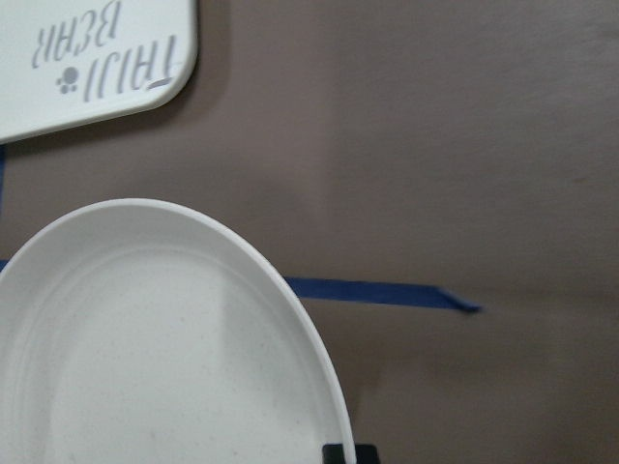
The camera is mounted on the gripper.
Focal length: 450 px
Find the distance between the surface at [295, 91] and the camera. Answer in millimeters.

235 millimeters.

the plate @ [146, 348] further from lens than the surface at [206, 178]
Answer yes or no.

No.

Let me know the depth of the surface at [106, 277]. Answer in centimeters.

20.4 centimeters.

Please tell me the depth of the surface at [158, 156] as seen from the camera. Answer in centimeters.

26.5 centimeters.

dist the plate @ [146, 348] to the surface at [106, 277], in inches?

1.5 inches.

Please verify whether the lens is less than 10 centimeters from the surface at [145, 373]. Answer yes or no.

No.

